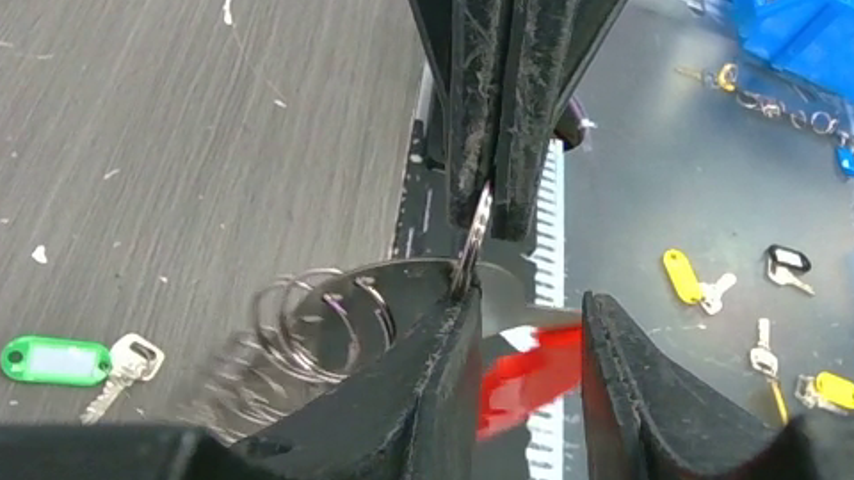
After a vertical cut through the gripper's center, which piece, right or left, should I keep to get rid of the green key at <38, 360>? right
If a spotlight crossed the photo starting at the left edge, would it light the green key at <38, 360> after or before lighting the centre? before
